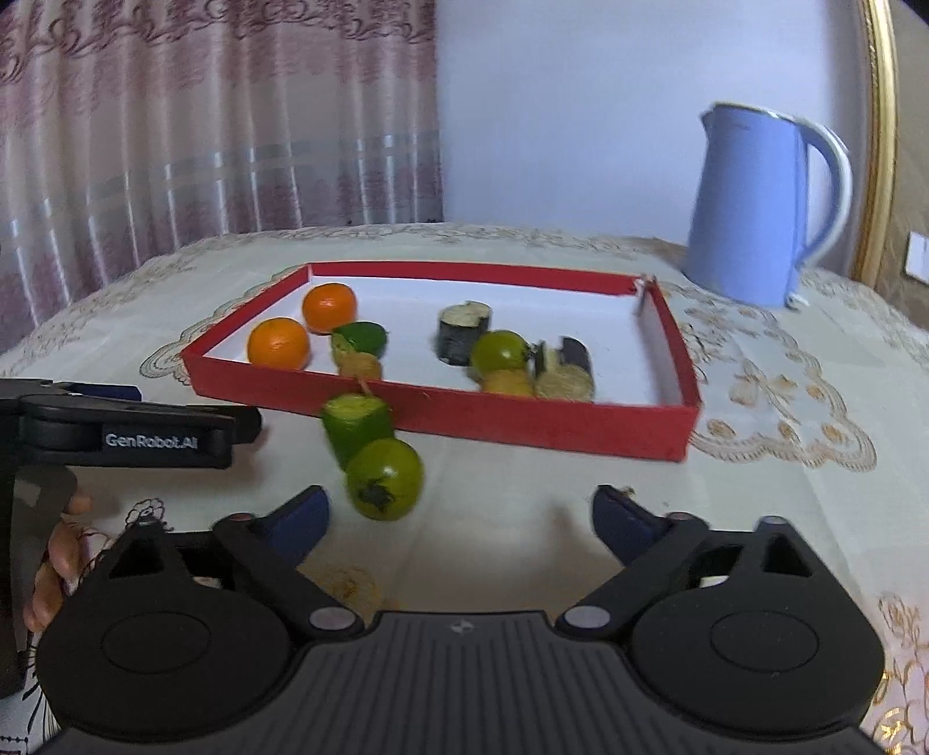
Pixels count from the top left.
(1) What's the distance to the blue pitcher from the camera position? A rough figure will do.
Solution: 0.39 m
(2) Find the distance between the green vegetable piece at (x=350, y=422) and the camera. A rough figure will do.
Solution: 0.19 m
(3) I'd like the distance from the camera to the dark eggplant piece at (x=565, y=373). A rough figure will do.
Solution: 0.23 m
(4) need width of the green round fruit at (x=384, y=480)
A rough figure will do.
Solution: 0.03 m
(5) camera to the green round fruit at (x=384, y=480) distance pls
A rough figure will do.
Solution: 0.17 m
